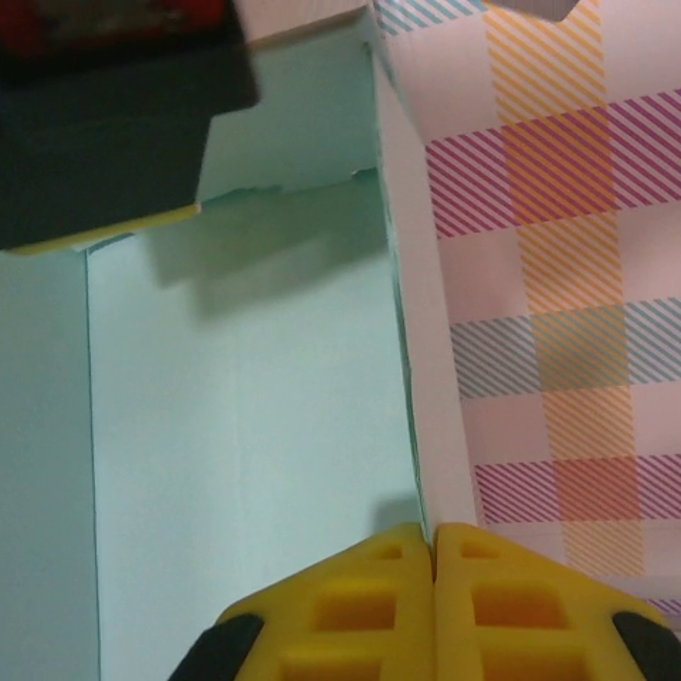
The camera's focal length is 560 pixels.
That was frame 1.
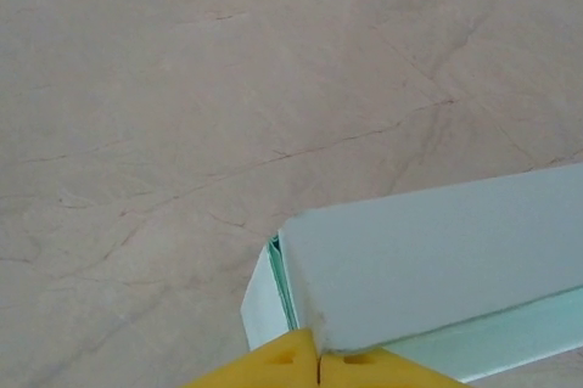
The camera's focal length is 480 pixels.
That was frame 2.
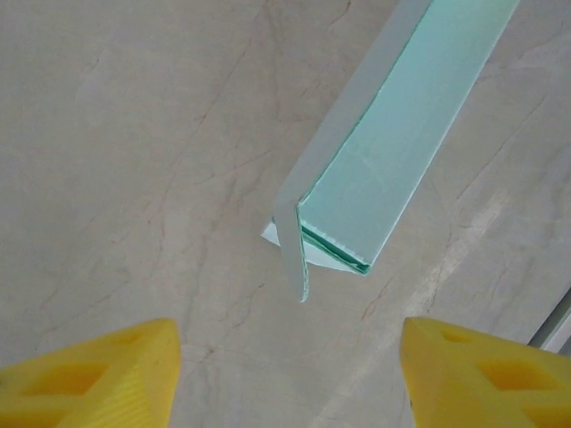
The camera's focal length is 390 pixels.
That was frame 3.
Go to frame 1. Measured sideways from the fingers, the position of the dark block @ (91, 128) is 35 millimetres to the left.
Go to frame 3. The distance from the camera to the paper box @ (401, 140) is 150 millimetres.
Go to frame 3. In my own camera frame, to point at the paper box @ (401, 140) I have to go up.
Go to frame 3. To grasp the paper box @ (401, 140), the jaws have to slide right.
